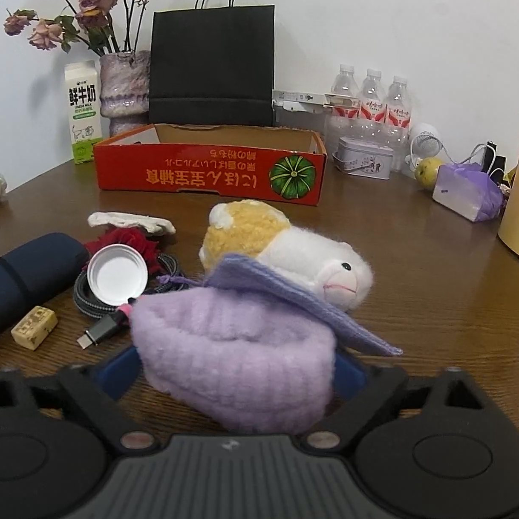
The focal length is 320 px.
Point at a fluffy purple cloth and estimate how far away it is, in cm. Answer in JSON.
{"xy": [235, 357], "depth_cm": 11.3}
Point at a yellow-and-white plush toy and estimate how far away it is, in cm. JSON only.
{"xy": [274, 246], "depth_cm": 19.9}
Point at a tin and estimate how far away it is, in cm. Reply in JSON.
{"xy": [363, 163], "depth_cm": 54.6}
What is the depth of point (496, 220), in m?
0.436
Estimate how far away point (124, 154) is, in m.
0.404
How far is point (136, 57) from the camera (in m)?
0.523
